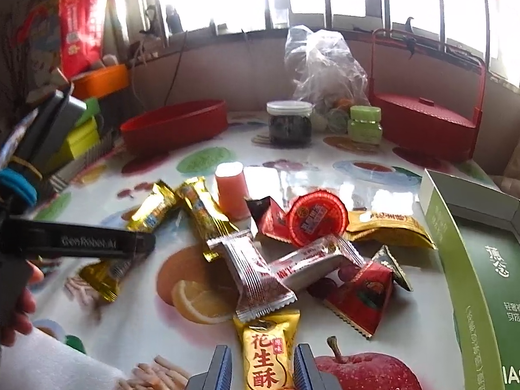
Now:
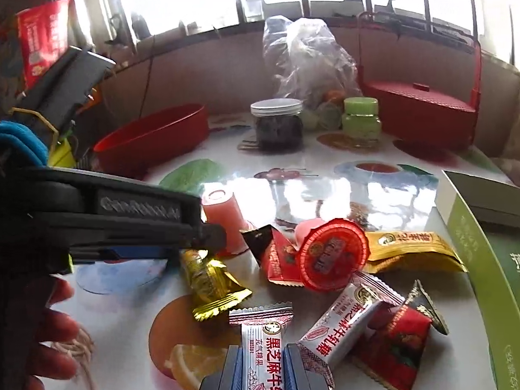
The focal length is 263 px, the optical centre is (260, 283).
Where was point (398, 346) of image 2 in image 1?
[363, 291]
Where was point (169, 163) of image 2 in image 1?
[189, 148]
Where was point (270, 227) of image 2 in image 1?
[269, 197]
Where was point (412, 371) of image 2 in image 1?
[376, 313]
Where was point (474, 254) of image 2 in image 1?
[443, 235]
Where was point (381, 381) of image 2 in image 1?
[348, 321]
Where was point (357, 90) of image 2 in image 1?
[365, 100]
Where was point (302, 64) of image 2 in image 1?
[317, 72]
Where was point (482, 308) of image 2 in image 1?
[449, 281]
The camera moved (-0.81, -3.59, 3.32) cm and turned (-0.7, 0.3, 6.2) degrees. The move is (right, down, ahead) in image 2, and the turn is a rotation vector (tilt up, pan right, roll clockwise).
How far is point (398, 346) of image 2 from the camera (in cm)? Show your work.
In image 1: (363, 291)
Lens distortion: too large to triangulate
Depth by eye ≈ 12.0 cm
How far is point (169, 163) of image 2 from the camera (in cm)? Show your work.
In image 1: (189, 148)
Lens distortion: too large to triangulate
Depth by eye ≈ 34.6 cm
